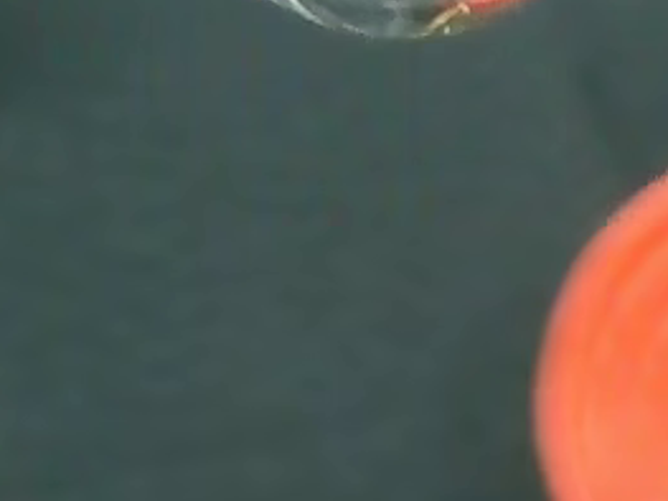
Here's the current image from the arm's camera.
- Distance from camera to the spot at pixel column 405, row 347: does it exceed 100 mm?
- Yes
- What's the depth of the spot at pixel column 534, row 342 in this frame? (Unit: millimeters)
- Approx. 266 mm
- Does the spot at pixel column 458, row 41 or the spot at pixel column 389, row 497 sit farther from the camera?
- The spot at pixel column 458, row 41
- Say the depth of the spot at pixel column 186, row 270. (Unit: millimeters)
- Approx. 289 mm
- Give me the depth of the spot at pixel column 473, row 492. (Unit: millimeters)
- Approx. 250 mm
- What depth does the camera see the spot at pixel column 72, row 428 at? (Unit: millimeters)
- Approx. 270 mm
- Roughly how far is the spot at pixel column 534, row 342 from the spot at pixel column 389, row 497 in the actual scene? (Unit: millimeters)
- Approx. 38 mm
